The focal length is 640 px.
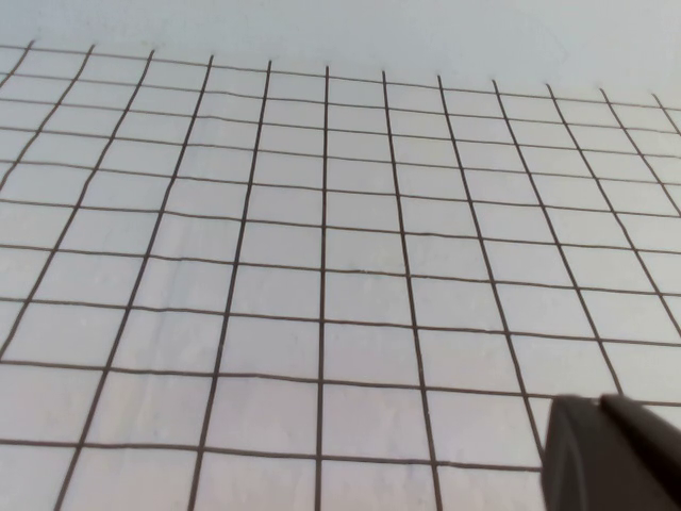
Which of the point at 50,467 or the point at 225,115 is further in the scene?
the point at 225,115

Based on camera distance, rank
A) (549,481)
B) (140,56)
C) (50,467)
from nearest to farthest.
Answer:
(549,481), (50,467), (140,56)

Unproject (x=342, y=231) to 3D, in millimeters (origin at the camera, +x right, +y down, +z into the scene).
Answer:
(6, -20, 405)

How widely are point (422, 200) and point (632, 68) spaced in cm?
27.7

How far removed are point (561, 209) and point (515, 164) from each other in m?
0.054

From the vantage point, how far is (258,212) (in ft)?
1.342

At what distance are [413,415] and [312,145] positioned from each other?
23.0 cm

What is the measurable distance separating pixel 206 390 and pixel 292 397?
4.1 centimetres

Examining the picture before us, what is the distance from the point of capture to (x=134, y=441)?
0.287 meters

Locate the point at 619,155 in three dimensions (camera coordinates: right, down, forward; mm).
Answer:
(226, -84, 509)

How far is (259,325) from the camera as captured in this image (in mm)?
343

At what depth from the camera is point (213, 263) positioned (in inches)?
14.63

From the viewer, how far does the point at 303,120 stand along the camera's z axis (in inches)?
19.34

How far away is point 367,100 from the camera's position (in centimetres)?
52.3

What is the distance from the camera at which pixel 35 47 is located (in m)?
0.519

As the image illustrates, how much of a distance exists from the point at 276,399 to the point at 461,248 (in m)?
0.164

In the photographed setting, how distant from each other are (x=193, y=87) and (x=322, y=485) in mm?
340

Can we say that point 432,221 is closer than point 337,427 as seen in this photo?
No

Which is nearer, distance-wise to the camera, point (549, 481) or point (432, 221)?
point (549, 481)

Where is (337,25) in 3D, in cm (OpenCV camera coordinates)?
(0.5, -19.8, 53.9)

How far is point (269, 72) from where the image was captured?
21.06 inches

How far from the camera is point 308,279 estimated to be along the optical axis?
1.219ft

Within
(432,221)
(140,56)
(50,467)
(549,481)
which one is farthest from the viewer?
(140,56)
